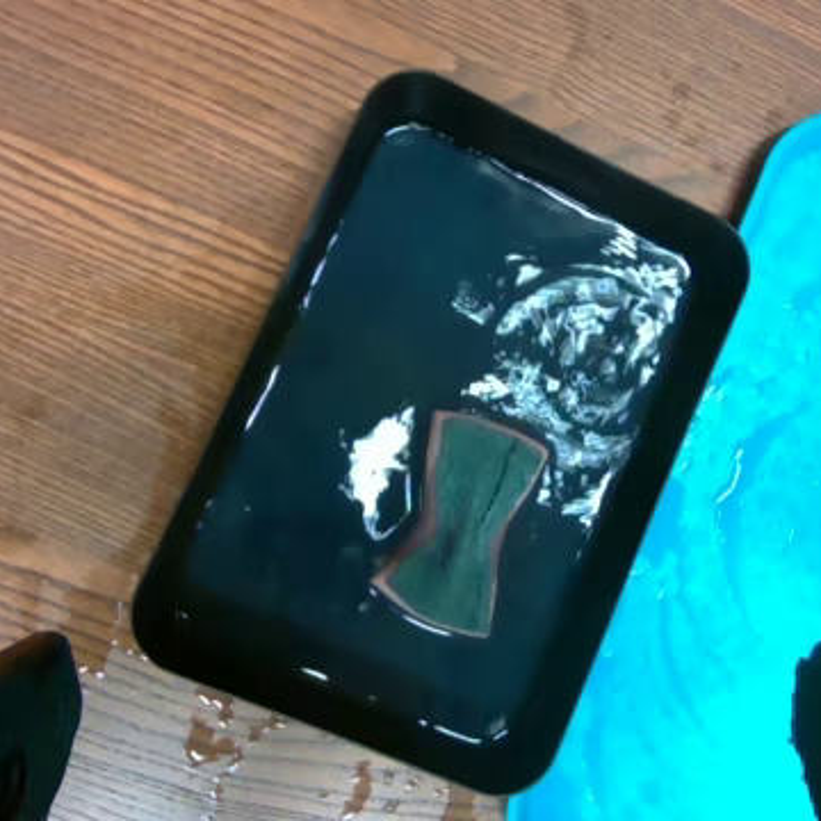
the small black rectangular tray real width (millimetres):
194
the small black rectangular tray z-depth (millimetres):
334
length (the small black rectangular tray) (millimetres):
282
